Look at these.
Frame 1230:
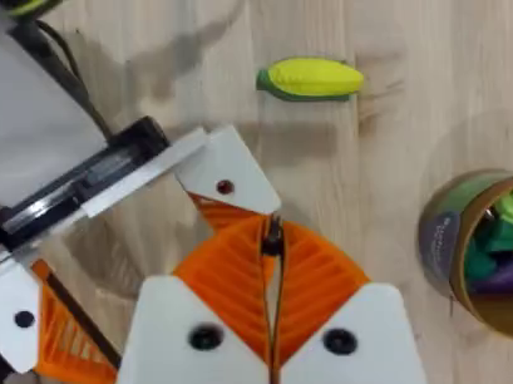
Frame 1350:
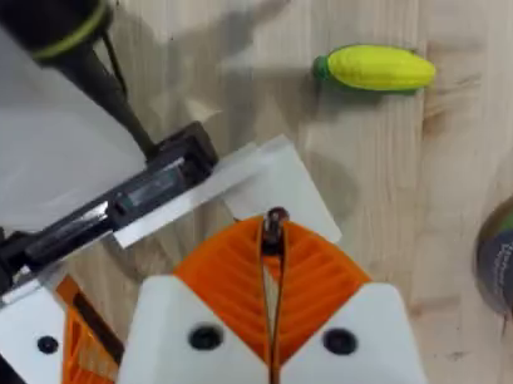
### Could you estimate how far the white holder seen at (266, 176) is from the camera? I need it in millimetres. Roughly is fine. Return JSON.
{"result_mm": 204}

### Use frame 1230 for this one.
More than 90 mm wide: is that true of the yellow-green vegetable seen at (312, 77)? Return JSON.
{"result": false}

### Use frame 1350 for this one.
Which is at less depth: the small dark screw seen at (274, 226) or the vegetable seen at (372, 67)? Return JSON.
{"result": "small dark screw"}

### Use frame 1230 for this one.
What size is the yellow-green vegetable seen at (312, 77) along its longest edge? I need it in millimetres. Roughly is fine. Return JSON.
{"result_mm": 92}

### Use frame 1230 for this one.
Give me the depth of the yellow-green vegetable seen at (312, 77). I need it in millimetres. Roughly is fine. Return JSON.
{"result_mm": 385}

